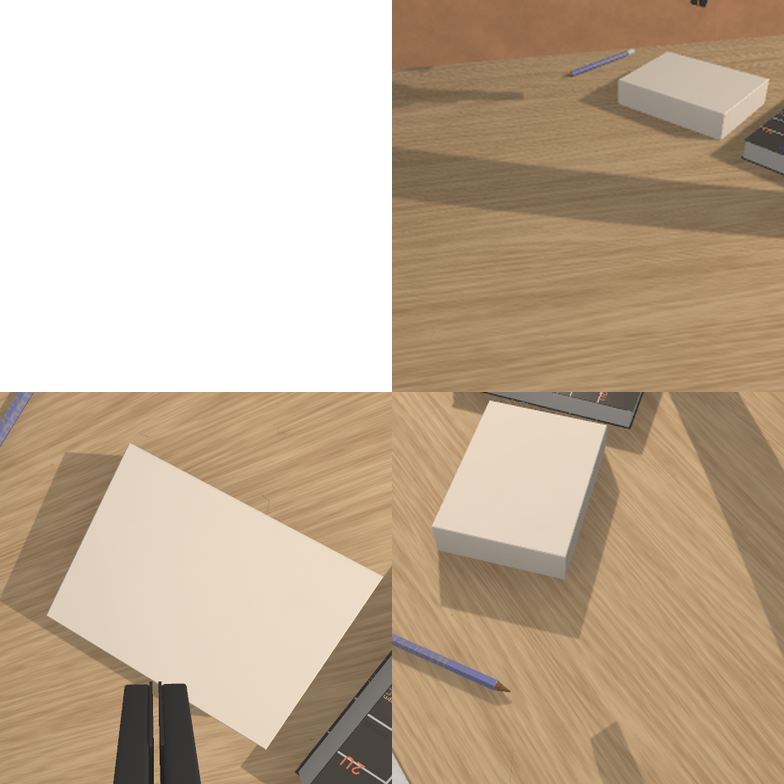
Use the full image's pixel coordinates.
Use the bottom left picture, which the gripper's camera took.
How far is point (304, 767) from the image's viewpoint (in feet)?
0.851

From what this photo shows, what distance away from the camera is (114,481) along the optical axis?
216 millimetres

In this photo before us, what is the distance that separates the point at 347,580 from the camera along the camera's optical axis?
21.0cm

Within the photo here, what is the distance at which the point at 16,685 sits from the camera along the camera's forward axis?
0.280 meters

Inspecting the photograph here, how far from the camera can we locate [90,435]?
0.252 meters

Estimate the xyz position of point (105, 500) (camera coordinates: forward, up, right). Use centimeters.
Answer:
(21.8, 5.3, -5.5)

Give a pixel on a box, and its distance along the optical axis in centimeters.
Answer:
(208, 595), 21.8 centimeters

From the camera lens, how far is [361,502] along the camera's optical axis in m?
0.240

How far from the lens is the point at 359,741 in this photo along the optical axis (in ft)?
0.760

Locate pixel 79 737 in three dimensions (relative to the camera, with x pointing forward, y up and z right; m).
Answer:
(0.280, -0.117, -0.092)

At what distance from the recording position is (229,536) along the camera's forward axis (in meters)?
0.213
